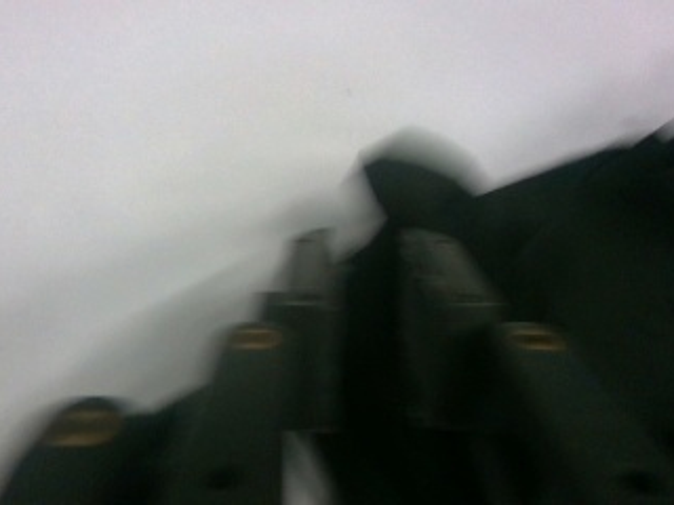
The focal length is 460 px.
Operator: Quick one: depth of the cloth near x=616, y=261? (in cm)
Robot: 19 cm
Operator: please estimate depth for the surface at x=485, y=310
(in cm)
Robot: 8 cm
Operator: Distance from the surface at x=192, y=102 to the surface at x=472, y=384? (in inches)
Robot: 6 in
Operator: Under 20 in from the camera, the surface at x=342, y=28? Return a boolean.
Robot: true
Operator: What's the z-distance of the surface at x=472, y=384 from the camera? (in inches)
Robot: 3 in
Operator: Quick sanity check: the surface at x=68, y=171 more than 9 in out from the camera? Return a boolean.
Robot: false
